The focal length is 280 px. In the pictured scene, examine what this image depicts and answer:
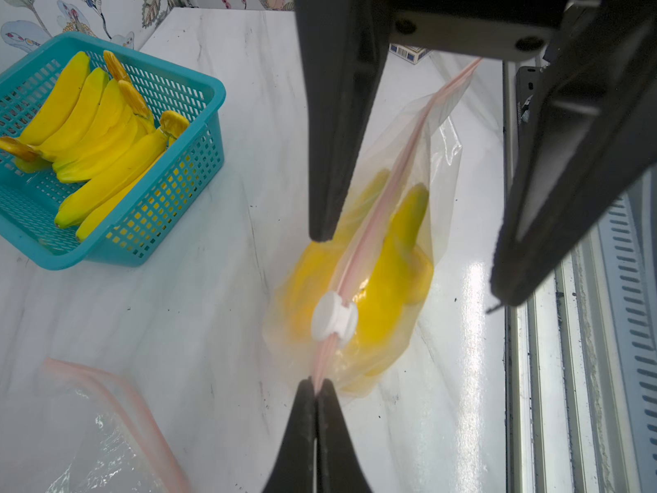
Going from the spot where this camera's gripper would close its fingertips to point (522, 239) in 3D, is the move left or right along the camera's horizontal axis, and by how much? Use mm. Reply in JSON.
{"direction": "right", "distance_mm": 58}

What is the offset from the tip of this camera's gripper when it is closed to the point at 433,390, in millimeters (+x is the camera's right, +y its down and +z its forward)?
(105, 83, 182)

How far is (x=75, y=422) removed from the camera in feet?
0.917

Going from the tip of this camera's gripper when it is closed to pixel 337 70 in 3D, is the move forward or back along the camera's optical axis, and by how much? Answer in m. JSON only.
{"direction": "back", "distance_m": 0.036}

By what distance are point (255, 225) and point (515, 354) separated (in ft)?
1.052

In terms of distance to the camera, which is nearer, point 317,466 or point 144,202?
point 317,466

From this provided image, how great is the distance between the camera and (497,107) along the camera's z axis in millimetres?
422

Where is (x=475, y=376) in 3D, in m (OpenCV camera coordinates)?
(0.144, 0.118, 0.281)

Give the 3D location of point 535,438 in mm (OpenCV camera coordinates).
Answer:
(184, 160, 259)

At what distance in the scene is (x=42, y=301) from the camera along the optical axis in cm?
33.8

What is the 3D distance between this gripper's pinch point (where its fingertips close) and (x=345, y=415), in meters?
0.206

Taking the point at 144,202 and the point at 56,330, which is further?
the point at 56,330

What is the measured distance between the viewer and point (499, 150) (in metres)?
0.390

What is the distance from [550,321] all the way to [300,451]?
1.089 ft

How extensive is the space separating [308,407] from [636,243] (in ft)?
1.406

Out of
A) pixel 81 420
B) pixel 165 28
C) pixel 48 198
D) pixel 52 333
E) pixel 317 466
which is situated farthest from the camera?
pixel 165 28

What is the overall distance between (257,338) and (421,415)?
0.586 ft

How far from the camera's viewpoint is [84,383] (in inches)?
11.56

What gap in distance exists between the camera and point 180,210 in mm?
364

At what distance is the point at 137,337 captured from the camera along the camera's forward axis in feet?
1.027

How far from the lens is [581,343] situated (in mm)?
288

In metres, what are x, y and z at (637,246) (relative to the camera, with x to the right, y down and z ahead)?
(0.342, 0.000, 0.324)

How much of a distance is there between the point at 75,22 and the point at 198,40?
207mm

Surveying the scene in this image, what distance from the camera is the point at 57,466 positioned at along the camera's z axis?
26.5 centimetres

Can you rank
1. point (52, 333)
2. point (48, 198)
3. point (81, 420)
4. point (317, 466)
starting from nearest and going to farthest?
point (317, 466) → point (81, 420) → point (52, 333) → point (48, 198)

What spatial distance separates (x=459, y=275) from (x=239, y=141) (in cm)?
36.0

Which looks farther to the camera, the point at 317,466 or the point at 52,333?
the point at 52,333
